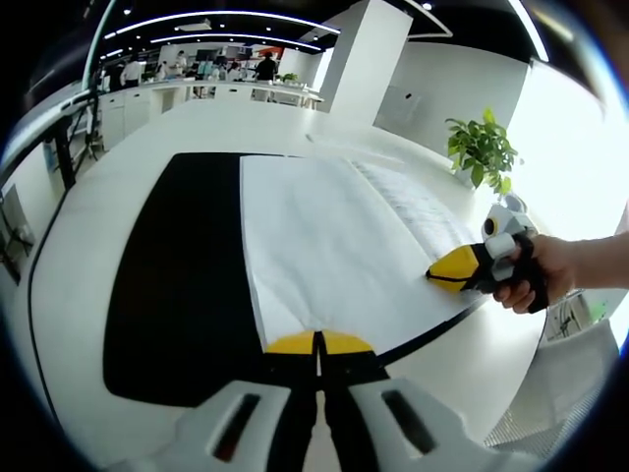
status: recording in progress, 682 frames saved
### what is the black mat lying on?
the black mat is lying on a white table.

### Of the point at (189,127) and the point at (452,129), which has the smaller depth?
The point at (189,127).

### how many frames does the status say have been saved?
the status says 682 frames have been saved.

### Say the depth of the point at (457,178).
74.1 centimetres.

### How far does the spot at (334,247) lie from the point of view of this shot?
18.5 centimetres.

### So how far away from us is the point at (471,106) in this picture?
170.7 centimetres.

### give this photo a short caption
two yellow-tipped grippers at a white table

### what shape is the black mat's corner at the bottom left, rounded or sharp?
the mat's bottom left corner is rounded.

